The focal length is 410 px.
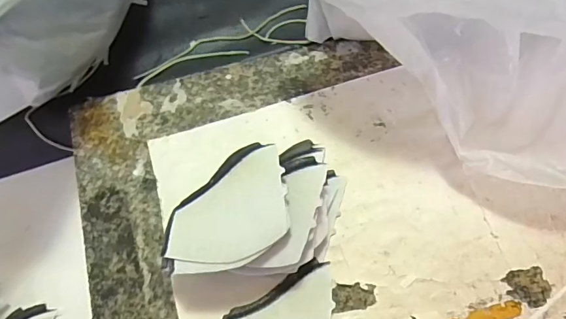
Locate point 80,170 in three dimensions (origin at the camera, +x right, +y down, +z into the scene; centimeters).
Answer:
(-15.0, 0.8, 30.8)

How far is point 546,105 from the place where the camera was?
0.898 feet

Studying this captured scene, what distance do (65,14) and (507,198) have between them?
35.1cm

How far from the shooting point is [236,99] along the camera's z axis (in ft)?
1.09

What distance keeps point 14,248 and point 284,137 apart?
0.23 meters

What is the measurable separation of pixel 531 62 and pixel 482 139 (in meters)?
0.06

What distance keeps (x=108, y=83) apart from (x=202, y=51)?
8.8 cm

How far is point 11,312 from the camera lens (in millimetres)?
300

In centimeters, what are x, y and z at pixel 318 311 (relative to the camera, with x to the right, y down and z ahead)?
(2.3, 9.8, 26.7)

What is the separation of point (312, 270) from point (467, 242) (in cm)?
10.9

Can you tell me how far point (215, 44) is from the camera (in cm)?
38.1

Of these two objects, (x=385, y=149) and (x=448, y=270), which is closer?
(x=448, y=270)

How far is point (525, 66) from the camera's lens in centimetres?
28.1

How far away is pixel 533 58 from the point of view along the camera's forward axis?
27.7 cm

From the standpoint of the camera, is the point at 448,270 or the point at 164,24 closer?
the point at 448,270

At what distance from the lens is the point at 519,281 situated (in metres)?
0.28

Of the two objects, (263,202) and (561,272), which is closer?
(263,202)

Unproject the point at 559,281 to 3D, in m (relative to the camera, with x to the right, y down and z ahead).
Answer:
(0.183, 0.081, 0.275)

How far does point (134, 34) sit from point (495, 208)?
335 millimetres

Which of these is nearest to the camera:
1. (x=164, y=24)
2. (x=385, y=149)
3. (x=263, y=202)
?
(x=263, y=202)

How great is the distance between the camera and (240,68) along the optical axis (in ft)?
1.12

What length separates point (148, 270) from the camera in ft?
0.92

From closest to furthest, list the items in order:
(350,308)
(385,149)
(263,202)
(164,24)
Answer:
(263,202) → (350,308) → (385,149) → (164,24)
